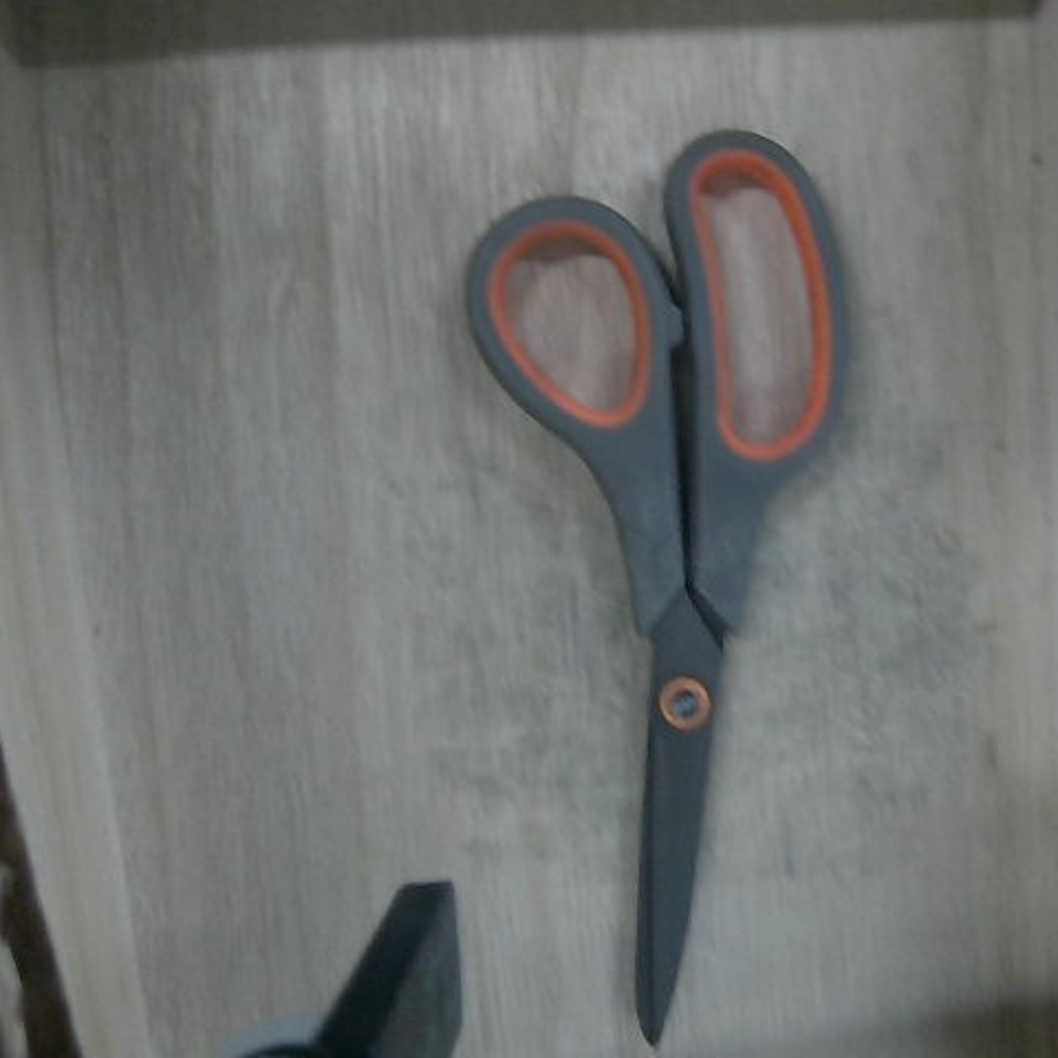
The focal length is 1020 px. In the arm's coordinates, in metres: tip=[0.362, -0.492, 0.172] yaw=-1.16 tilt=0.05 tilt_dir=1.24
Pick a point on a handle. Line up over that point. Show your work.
Handle: at (737, 468)
Spot straight below the gripper: (753, 769)
Error right in the image ≈ -0.002 m
Error up in the image ≈ 0.068 m
Image right, in the arm's axes = (cos(yaw), sin(yaw)) = (cos(-1.16), sin(-1.16)) = (0.399, -0.917)
Image up, in the arm's axes = (-sin(yaw), cos(yaw)) = (0.917, 0.399)
Move = error right × image right + error up × image up = -0.002 × (0.399, -0.917) + 0.068 × (0.917, 0.399) = (0.062, 0.029) m
Goal = tip + move = (0.362, -0.492) + (0.062, 0.029) = (0.424, -0.463) m
Distance to move = √(0.062² + 0.029²) = 0.068 m
Lined up before moving (within 0.02 m)? 0.068 ≥ 0.02, so no
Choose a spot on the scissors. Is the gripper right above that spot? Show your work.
Scissors: at (688, 479)
Spot straight below the gripper: (753, 769)
Error right in the image ≈ -0.012 m
Error up in the image ≈ 0.065 m
Image right, in the arm's axes = (cos(yaw), sin(yaw)) = (cos(-1.16), sin(-1.16)) = (0.399, -0.917)
Image up, in the arm's axes = (-sin(yaw), cos(yaw)) = (0.917, 0.399)
Move = error right × image right + error up × image up = -0.012 × (0.399, -0.917) + 0.065 × (0.917, 0.399) = (0.055, 0.037) m
Goal = tip + move = (0.362, -0.492) + (0.055, 0.037) = (0.417, -0.455) m
Distance to move = √(0.055² + 0.037²) = 0.066 m
Lined up (within 0.02 m)? 0.066 ≥ 0.02, so no
